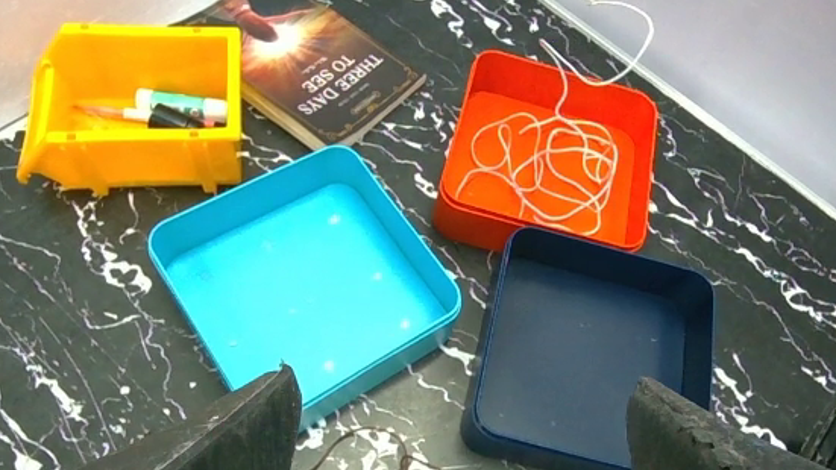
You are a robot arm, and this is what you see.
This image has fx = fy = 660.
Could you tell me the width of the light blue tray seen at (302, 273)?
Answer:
18.9 centimeters.
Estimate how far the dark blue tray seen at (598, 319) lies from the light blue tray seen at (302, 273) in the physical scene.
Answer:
26.2 centimeters.
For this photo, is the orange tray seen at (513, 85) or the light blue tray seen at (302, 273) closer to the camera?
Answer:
The light blue tray.
